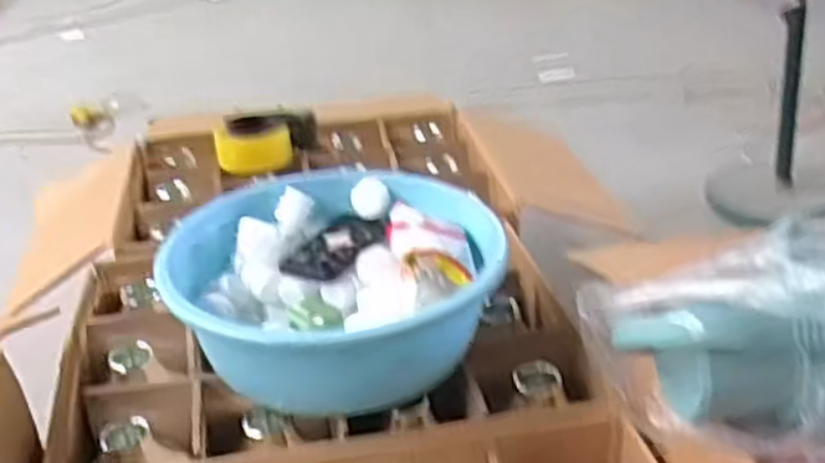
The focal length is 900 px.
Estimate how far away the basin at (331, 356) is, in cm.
104.7
